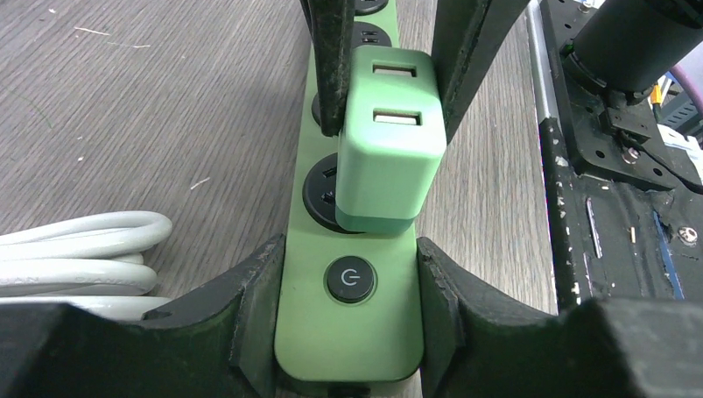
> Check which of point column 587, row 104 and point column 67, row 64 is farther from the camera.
The farther one is point column 587, row 104.
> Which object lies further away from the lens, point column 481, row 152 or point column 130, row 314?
Point column 481, row 152, it's more distant.
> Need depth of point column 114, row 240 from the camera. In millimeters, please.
Depth: 117 mm.
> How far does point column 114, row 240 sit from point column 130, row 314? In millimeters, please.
24 mm
